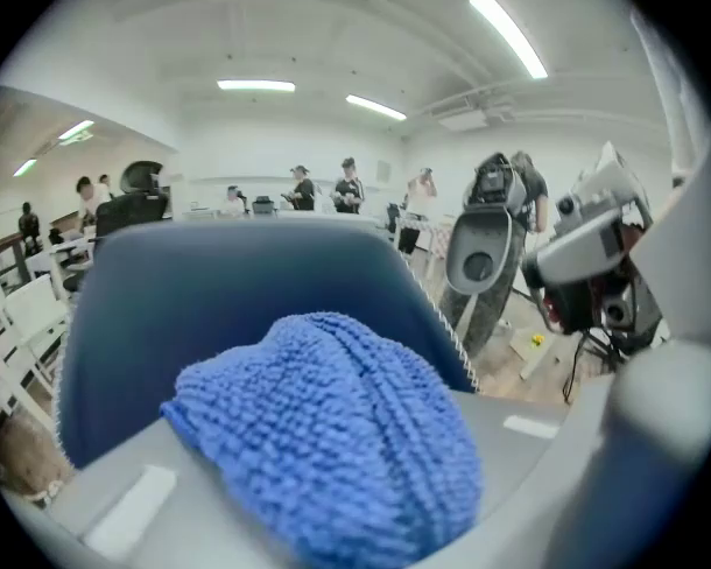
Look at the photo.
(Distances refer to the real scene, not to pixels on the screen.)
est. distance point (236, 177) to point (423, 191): 13 feet
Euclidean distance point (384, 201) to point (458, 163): 7 feet
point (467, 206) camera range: 3 feet
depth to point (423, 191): 9 feet
